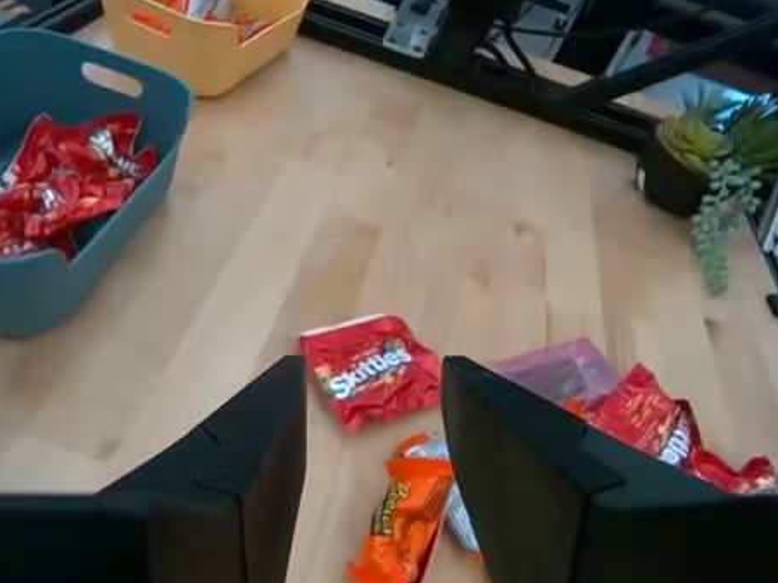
Straight-line distance, gripper fingertips to the red candy packet @ [371, 366] in mm? Answer: 236 mm.
left/right + up/down from the gripper axis to the yellow bin @ [199, 52]
Answer in mm. Answer: 125 mm left and 80 mm up.
Along the gripper's pointing direction, how far is the fingertip plane from the yellow bin @ [199, 52] in mm? Answer: 413 mm.
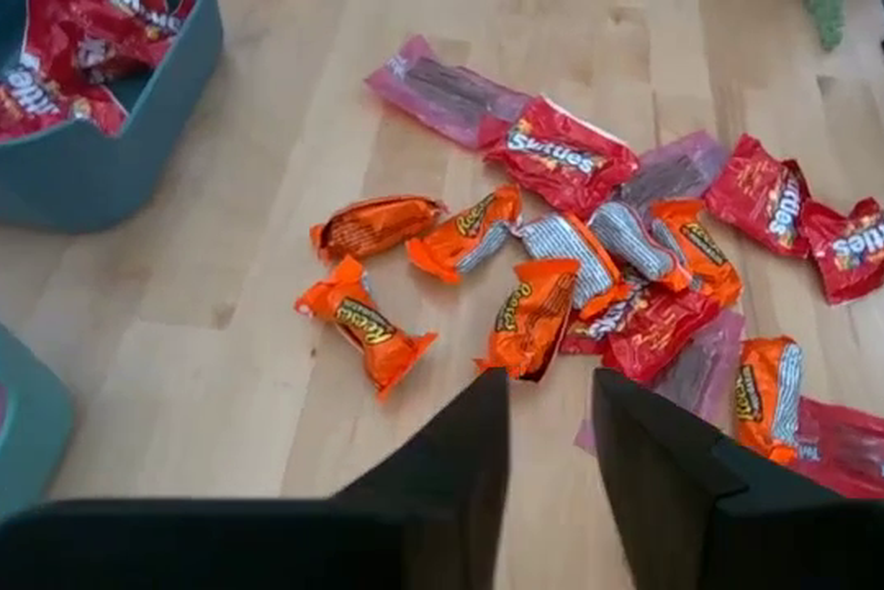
Straight-line distance, gripper fingertips to the teal bin @ [71, 179] in mm? Answer: 264 mm.
left/right + up/down from the gripper axis to the red wrapper @ [565, 158]
Answer in mm. Answer: 24 mm right and 26 mm up.
Along the gripper's pointing direction, how far is the fingertip plane from the red wrapper @ [565, 158] in mm? Answer: 249 mm.
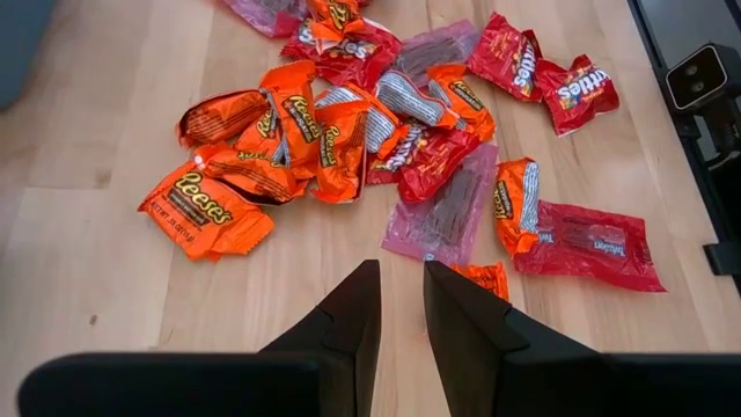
Straight-line distance, gripper fingertips to the pinkish-mauve wrapper @ [410, 239] in mm? Answer: 155 mm.
left/right + up/down from the gripper axis to the red packet @ [580, 90]
Answer in mm. Answer: 166 mm right and 45 mm up.
Along the gripper's pointing direction, how far is the fingertip plane from the orange packet @ [214, 225] in mm? Answer: 119 mm.
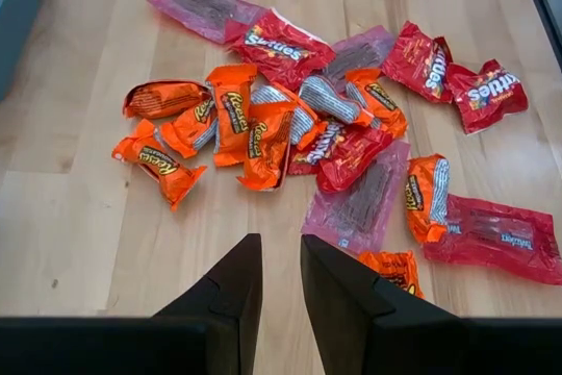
Straight-line distance, gripper fingertips to the red wrapper @ [489, 95] in mm? Answer: 304 mm.
Along the gripper's pointing direction, how far is the fingertip plane from the orange packet @ [138, 150] in mm? Answer: 148 mm.
